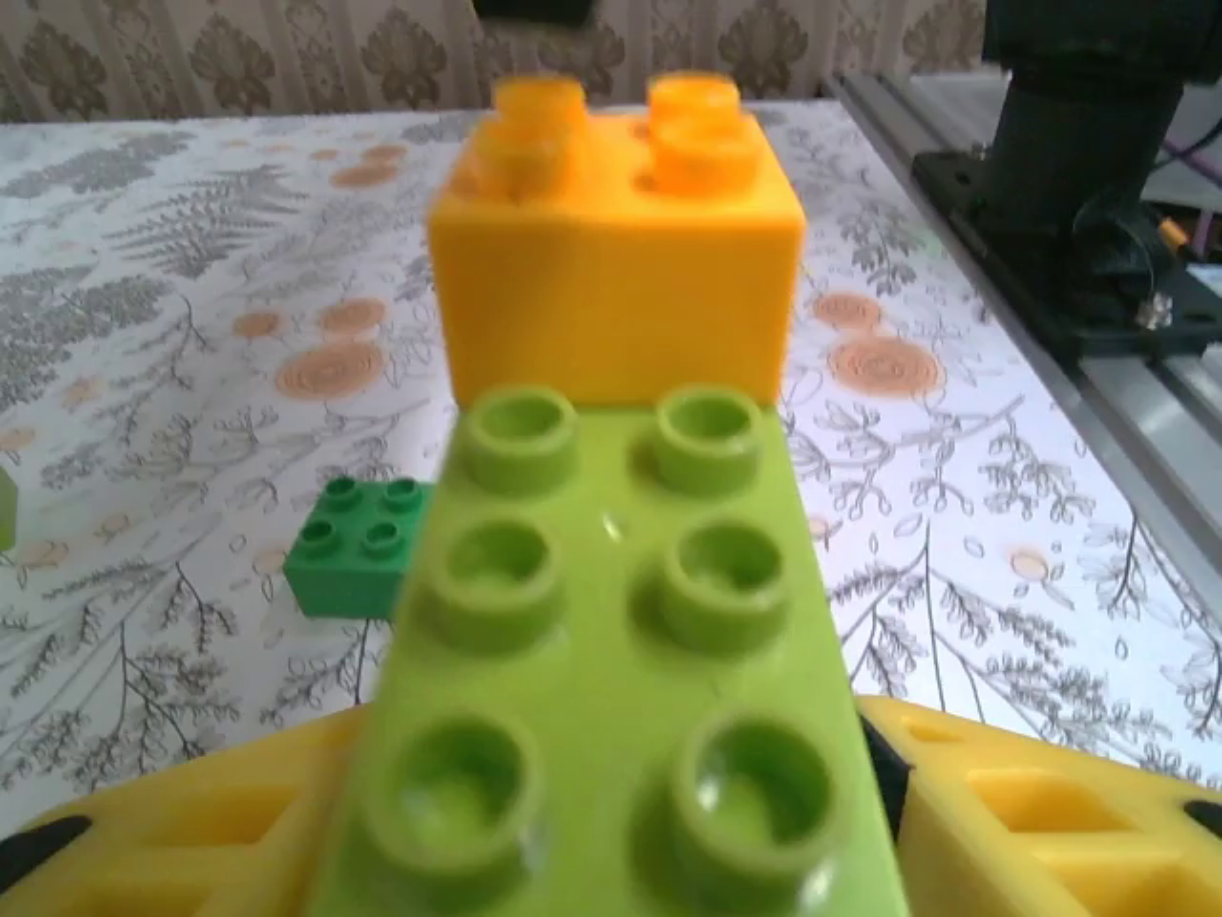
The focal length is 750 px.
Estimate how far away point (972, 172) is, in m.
0.385
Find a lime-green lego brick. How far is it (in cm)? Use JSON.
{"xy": [613, 730], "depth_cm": 5.0}
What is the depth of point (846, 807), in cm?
4.4
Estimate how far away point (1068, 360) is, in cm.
26.7
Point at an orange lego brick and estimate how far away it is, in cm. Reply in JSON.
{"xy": [617, 253], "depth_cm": 6.3}
